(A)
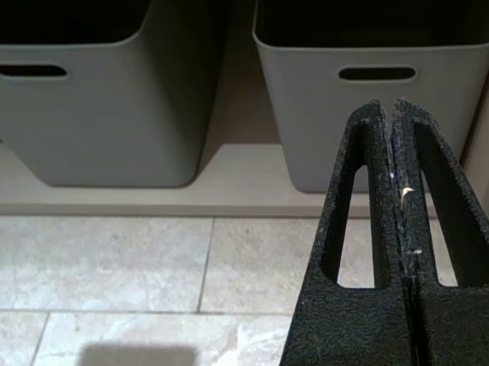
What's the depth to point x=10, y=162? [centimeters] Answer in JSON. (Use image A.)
{"value_cm": 92.0}

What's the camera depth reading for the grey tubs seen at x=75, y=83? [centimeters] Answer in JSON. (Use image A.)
{"value_cm": 65.1}

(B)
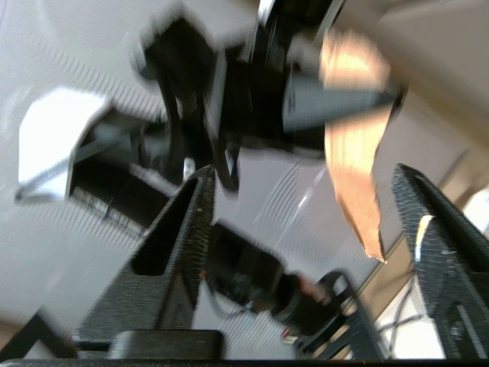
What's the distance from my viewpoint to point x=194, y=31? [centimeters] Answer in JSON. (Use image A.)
{"value_cm": 78.3}

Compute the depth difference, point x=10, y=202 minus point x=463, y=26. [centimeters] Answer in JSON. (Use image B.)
{"value_cm": 50.0}

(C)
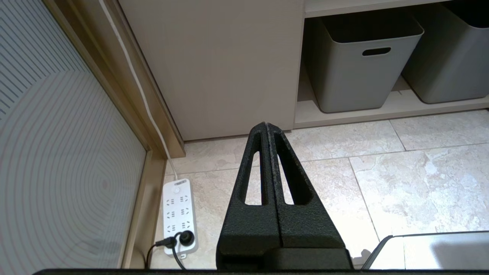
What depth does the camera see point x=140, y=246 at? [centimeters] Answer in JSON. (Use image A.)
{"value_cm": 85.6}

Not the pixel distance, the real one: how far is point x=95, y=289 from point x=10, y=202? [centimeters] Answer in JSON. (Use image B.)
{"value_cm": 31.7}

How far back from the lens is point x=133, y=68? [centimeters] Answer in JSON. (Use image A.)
{"value_cm": 62.1}

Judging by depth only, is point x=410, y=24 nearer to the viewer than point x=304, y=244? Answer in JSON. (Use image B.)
{"value": true}

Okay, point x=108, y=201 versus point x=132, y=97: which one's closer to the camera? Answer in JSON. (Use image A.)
{"value": "point x=132, y=97"}

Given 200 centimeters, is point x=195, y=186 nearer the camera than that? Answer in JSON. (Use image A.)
{"value": true}

